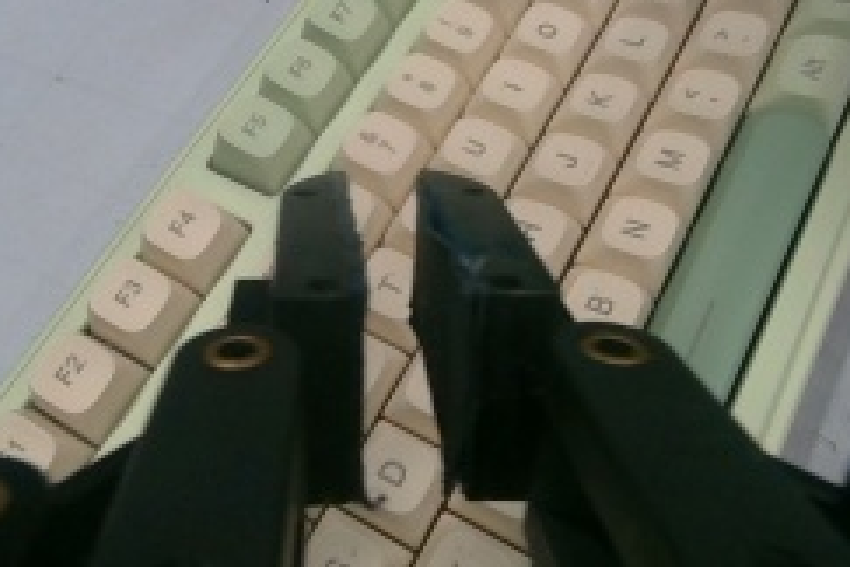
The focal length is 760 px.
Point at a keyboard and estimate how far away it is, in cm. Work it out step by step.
Position in the image: (627, 40)
Edges: (285, 25), (799, 394)
Apparent size = sqrt((799 - 285)**2 + (394 - 25)**2) = 633 px
Physical size ~ 13.7 cm
Depth = focal length * physical size / apparent size = 760 * 13.7 / 633 = 16.4 cm
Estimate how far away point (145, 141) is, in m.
0.23
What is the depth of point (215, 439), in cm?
6.6
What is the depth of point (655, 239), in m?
0.15
